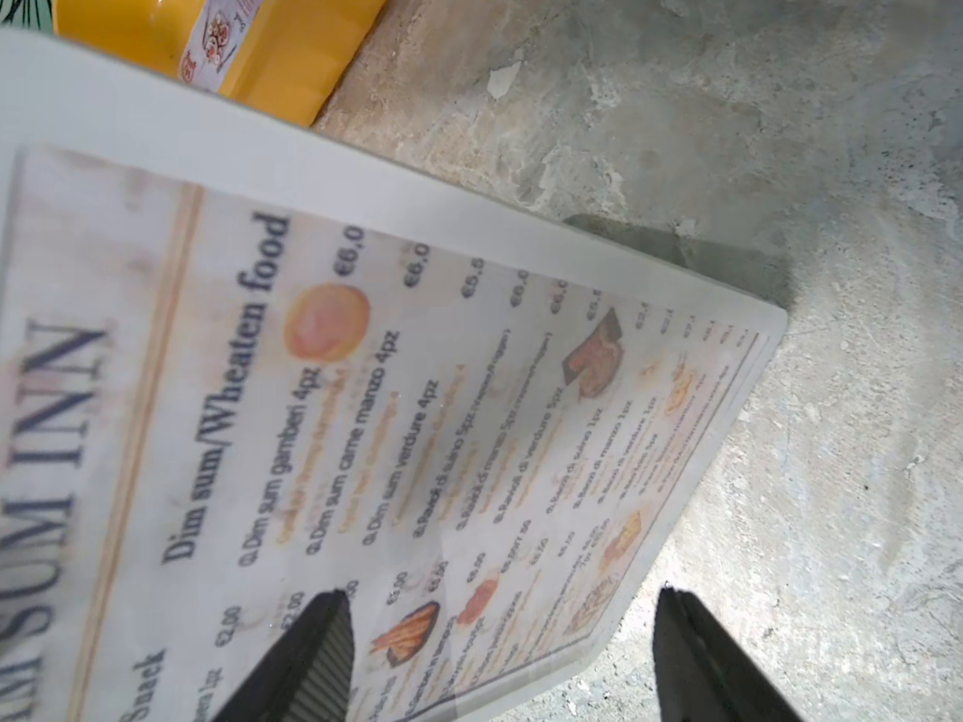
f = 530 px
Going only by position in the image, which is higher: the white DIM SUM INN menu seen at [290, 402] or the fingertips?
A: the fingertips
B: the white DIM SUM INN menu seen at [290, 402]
B
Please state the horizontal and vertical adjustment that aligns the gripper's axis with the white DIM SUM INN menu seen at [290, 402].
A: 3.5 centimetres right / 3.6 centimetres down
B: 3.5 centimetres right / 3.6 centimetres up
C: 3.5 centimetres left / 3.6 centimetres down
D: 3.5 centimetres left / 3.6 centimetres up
D
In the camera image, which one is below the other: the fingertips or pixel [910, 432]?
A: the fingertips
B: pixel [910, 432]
A
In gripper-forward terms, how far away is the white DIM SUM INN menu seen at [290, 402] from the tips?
1.2 centimetres
